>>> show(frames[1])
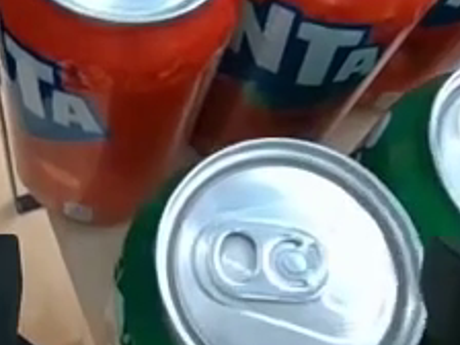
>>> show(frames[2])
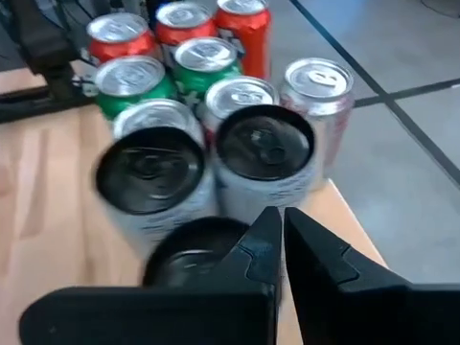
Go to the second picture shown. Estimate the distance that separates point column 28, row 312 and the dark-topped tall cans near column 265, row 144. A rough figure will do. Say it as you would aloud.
one hundred thirty-three millimetres
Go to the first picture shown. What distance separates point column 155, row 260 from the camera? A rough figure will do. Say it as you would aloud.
one hundred twenty-eight millimetres
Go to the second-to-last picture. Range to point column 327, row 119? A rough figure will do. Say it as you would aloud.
two hundred thirty-three millimetres
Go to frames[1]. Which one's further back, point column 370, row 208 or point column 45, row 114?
point column 45, row 114
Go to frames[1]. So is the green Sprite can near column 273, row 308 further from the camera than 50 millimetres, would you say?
yes
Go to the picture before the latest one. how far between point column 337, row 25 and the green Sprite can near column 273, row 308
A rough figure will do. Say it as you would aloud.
eighty-six millimetres
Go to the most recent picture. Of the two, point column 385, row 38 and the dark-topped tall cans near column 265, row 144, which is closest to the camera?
the dark-topped tall cans near column 265, row 144
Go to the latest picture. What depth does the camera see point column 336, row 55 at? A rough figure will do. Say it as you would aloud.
two thousand one hundred sixty-six millimetres
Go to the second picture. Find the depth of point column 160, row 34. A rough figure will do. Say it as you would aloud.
three hundred twenty millimetres
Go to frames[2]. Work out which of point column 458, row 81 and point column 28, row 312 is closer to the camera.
point column 28, row 312
